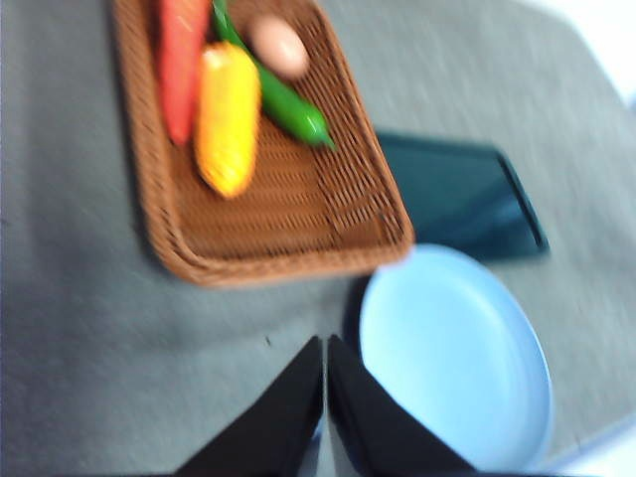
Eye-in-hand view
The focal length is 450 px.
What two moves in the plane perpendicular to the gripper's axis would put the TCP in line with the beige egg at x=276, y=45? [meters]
Left: 0.046 m, up: 0.092 m
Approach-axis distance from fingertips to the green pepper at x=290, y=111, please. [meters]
0.300 m
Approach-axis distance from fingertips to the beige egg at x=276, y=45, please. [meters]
0.345 m
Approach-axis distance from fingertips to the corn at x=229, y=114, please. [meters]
0.236 m
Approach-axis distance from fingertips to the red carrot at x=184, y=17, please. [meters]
0.285 m
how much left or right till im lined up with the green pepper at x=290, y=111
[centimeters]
Left: 3.1 cm
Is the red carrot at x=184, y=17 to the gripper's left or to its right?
Left
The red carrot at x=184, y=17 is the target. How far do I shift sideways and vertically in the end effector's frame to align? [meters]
Left: 0.110 m, up: 0.109 m
